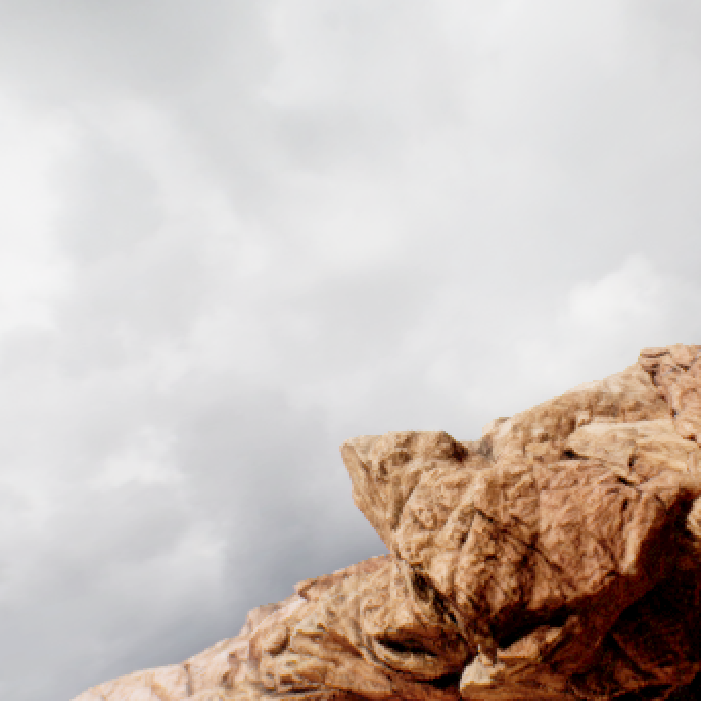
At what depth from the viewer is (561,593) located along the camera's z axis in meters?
50.0

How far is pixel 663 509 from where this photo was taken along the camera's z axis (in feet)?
168

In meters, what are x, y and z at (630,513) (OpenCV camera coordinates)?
(22.97, 13.47, 50.40)

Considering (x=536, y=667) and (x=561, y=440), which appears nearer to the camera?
(x=536, y=667)

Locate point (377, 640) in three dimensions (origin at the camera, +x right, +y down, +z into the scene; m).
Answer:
(3.69, 32.97, 75.33)

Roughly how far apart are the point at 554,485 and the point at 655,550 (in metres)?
9.59

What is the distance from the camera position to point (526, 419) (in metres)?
66.9

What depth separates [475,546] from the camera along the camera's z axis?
52.4m

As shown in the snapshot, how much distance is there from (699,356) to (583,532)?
88.9ft

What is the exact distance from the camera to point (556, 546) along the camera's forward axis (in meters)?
50.6

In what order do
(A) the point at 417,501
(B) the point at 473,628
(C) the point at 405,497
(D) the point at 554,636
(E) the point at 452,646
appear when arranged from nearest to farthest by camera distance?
(D) the point at 554,636 → (B) the point at 473,628 → (A) the point at 417,501 → (C) the point at 405,497 → (E) the point at 452,646

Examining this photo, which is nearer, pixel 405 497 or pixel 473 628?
pixel 473 628

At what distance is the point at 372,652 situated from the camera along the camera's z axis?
78.1 m

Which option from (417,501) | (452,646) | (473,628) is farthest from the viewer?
(452,646)

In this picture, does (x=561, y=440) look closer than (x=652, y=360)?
Yes

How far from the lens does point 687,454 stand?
2244 inches

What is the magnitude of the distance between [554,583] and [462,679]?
2781 cm

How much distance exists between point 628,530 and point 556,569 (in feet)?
21.4

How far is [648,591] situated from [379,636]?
30859 mm

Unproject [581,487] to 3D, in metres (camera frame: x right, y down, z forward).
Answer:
(19.77, 11.73, 53.02)

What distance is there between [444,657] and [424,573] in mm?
22943

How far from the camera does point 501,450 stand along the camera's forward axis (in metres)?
66.8

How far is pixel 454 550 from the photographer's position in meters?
53.8
